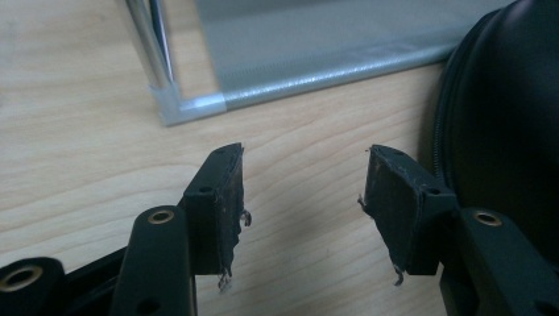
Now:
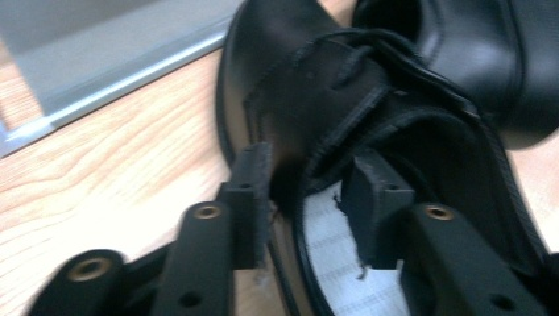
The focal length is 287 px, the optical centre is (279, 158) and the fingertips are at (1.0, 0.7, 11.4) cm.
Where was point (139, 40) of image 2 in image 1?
[332, 34]
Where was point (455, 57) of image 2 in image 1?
out of view
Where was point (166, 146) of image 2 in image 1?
[349, 171]
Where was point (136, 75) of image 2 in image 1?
[325, 73]
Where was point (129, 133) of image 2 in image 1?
[305, 139]
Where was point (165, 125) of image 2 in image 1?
[350, 142]
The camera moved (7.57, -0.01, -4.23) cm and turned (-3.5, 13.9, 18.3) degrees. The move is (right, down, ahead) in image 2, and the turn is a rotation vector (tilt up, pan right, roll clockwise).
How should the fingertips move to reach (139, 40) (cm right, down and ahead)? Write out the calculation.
In image 1: (332, 34)
Lens distortion: small
Without the rotation = (332, 34) rotated by (3.5, -13.9, -18.3) degrees = (218, 13)
Parallax in x = 218 - 139 = 79 px
Pixels from centre = 218 - 279 = -61 px
Depth = (focal length * move right - pixels from centre * move ahead) / parallax = (287 * 7.57 - (-61) * (-4.23)) / 79 = (2172.59 - 258.03) / 79 = 1914.56 / 79 = 24.2 cm
Right of the camera ≈ -12.0 cm
Down from the camera ≈ -10.1 cm
From the fingertips = (right, down, depth) - fingertips = (-12.0, -10.1, 24.2) - (1.0, 0.7, 11.4) = (-13.0, -10.8, 12.8) cm
Between the fingers? no
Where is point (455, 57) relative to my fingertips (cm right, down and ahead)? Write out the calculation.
In image 1: out of view, so can't triangulate
Depth ≈ 13.2 cm
Right of the camera = (x - centre x) * depth / focal length = (455 - 279) * 13.2 / 287 = 8.1 cm
Down from the camera = (y - centre y) * depth / focal length = (57 - 158) * 13.2 / 287 = -4.6 cm
From the fingertips = (right, down, depth) - fingertips = (8.1, -4.6, 13.2) - (1.0, 0.7, 11.4) = (7.1, -5.3, 1.8) cm
Between the fingers? no
